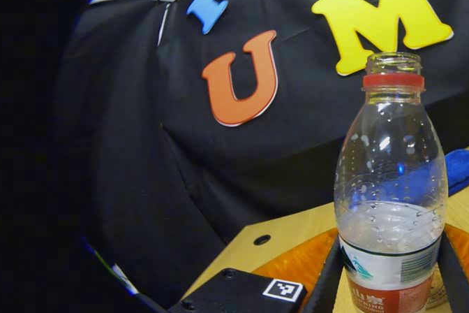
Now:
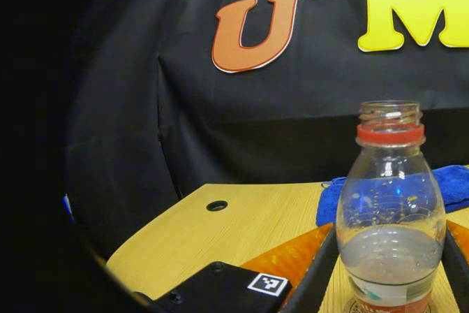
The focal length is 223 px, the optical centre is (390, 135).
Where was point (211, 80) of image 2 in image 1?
[220, 136]
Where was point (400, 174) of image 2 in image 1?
moved
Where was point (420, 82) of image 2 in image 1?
hidden
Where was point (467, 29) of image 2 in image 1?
[427, 28]
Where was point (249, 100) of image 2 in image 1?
[261, 143]
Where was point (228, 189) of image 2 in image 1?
[267, 225]
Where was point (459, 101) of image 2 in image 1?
[440, 94]
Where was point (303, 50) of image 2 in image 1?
[292, 89]
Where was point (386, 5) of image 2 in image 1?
[349, 28]
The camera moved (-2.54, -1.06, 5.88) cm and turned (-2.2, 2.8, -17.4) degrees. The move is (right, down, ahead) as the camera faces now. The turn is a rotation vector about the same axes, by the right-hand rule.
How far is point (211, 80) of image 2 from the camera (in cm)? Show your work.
Same point in image 1: (220, 136)
Lens distortion: too large to triangulate
Estimated depth ≈ 42.1 cm
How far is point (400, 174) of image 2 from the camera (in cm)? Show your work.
Same point in image 1: it moved, so can't triangulate
Estimated depth ≈ 10.3 cm
